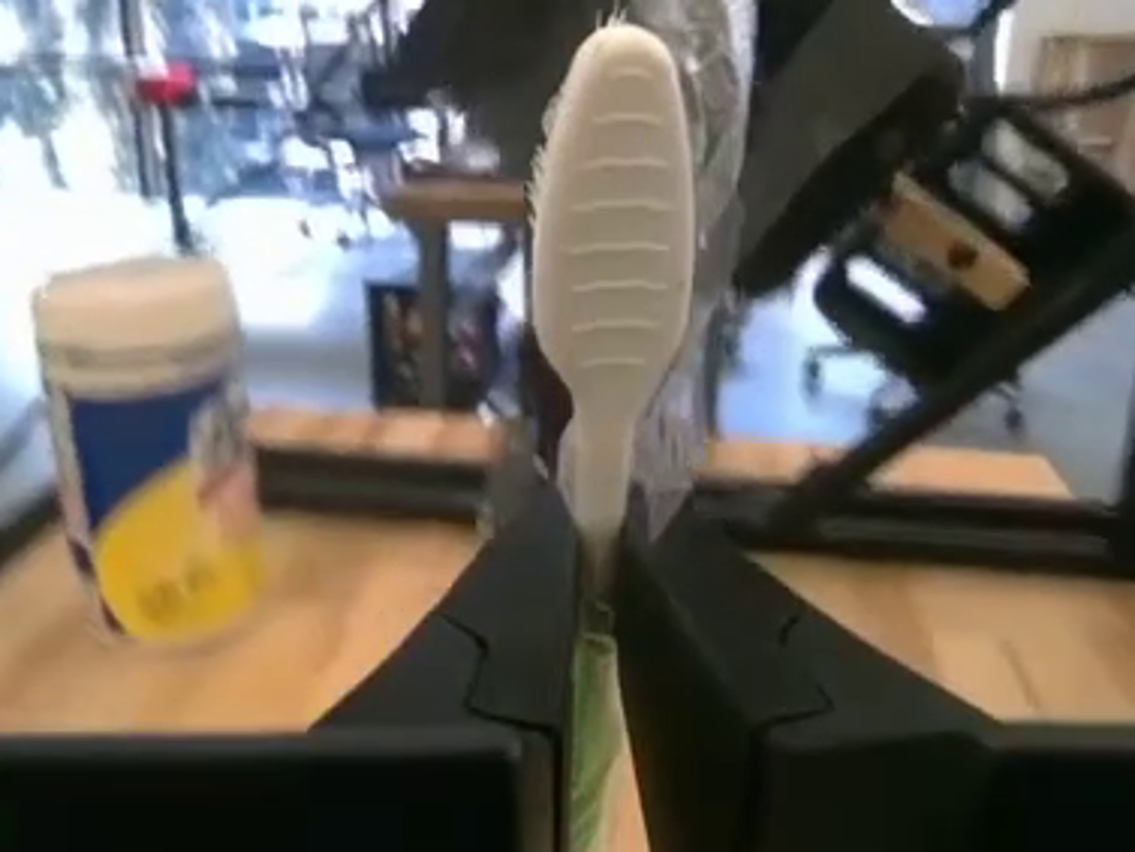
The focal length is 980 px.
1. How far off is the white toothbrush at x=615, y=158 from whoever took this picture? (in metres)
0.09 m, roughly.
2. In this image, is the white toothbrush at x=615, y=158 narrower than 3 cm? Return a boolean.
true
